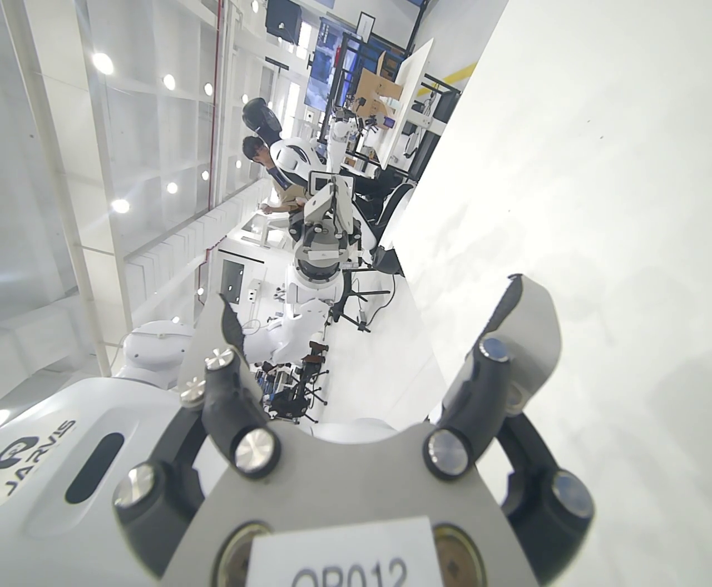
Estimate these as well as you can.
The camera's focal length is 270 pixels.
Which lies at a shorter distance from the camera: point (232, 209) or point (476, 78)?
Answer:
point (476, 78)
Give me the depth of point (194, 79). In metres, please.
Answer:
about 4.1 meters
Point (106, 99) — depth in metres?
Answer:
about 3.0 meters
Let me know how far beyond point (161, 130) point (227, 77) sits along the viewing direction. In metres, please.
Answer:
about 0.8 meters
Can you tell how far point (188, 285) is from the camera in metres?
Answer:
about 5.0 meters
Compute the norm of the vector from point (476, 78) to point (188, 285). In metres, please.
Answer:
about 5.9 meters
